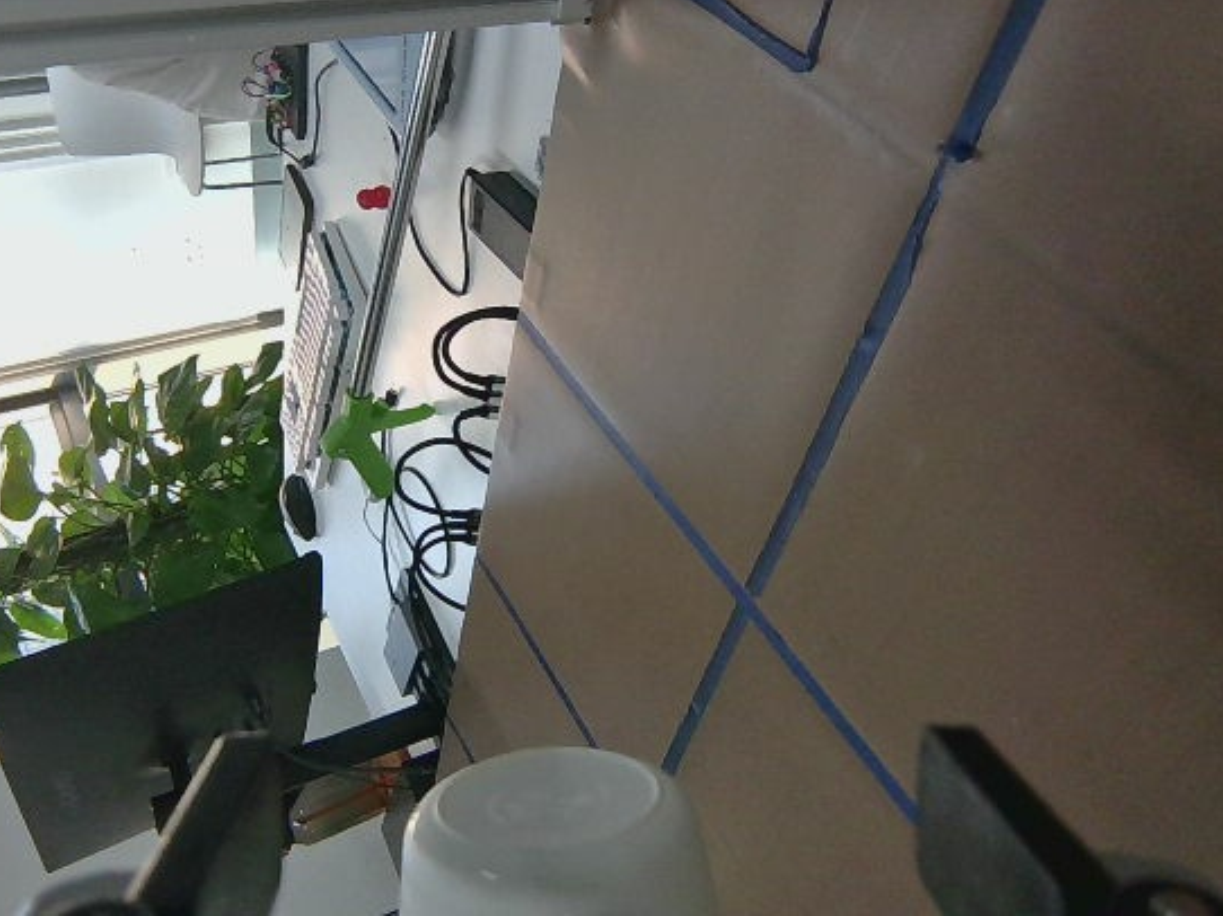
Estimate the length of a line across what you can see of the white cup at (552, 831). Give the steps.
Actual span: about 5.6 cm
Endpoints: (407, 831), (698, 831)
Span in pixels = 698 - 407 = 291 px
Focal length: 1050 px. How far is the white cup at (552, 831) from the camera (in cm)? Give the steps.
Depth = focal length * actual span / span in pixels = 1050 * 5.6 / 291 = 20.2 cm
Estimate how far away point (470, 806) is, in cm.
20.4
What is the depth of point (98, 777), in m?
1.06
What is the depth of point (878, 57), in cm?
37.3
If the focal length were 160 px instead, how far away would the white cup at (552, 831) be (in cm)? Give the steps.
Depth = focal length * actual span / span in pixels = 160 * 5.6 / 291 = 3.1 cm
